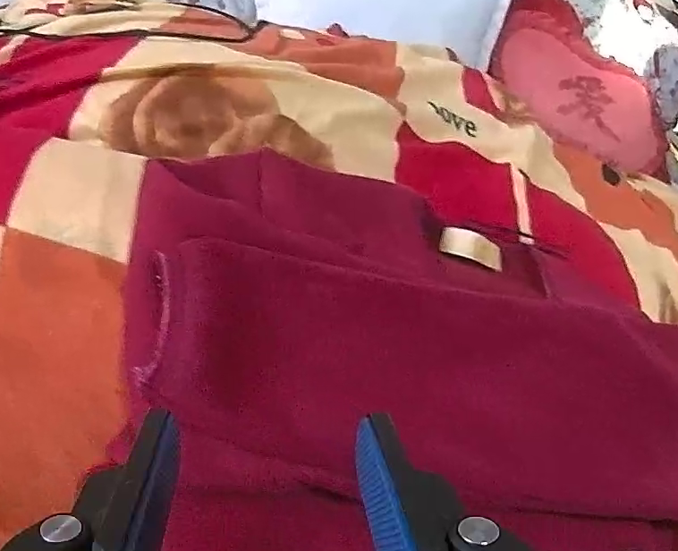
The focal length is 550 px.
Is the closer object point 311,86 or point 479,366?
point 479,366

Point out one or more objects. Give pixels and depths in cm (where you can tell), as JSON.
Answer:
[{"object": "dark red knit garment", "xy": [414, 357], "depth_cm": 29.0}, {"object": "pink heart cushion", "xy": [584, 89], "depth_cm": 88.3}, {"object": "tan label", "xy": [468, 246], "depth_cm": 39.0}, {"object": "thin black cable", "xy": [104, 34]}]

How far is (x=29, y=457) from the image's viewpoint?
21.3 centimetres

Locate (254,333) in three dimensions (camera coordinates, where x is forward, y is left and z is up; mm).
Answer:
(255, 39, -27)

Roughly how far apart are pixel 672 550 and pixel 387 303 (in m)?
0.267

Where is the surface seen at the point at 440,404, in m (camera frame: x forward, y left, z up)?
(0.282, -0.055, -0.067)

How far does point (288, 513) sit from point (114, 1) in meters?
0.658

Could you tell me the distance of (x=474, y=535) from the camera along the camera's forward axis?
76 mm

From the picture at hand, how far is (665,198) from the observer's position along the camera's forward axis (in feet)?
2.499

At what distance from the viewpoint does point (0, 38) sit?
418mm

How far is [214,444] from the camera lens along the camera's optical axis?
23.3cm

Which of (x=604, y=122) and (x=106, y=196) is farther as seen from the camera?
(x=604, y=122)

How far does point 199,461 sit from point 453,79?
518 mm

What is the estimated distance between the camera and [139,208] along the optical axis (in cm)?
27.1

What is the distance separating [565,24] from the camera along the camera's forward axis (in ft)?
3.006

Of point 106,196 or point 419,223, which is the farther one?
point 419,223

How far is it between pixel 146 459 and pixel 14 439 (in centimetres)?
17.4

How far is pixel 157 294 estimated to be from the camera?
0.249 metres
